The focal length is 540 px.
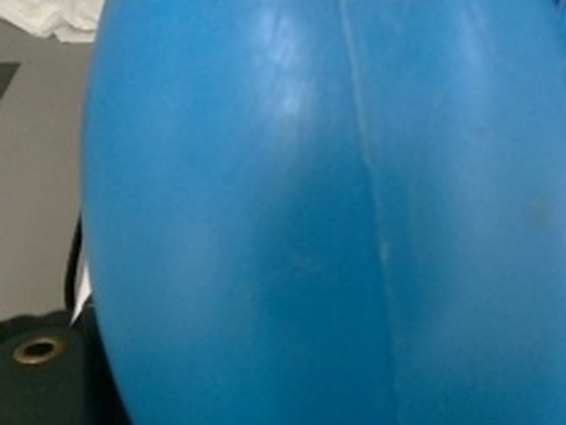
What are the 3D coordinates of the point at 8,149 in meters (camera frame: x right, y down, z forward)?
(-0.716, -0.164, 1.387)

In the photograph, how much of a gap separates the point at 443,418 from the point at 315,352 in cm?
1.5

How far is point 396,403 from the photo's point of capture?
54 millimetres

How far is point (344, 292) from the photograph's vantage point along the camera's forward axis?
0.052 meters

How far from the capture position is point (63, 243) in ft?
3.888

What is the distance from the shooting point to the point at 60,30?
173.5cm

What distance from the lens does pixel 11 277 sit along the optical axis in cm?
112.2

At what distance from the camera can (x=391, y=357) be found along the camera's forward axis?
53mm

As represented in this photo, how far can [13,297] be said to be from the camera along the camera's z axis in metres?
1.092

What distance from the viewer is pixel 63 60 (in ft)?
5.454

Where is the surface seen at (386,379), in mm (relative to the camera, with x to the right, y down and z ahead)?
(10, 17, 53)

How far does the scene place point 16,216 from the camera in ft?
4.052

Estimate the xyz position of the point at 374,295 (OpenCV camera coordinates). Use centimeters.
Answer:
(0.9, 0.8, 5.2)
